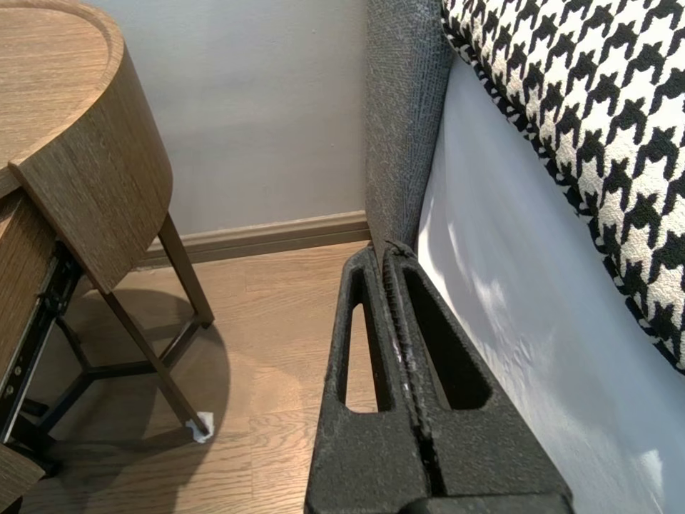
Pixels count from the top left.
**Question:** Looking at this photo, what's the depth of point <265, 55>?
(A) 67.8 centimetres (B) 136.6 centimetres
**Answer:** (A)

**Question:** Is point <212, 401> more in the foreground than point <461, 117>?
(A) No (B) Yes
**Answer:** (A)

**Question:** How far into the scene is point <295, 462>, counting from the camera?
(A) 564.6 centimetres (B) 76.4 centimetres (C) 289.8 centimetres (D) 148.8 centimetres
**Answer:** (B)

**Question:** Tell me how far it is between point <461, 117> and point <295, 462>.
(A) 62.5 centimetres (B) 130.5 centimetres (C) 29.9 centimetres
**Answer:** (A)

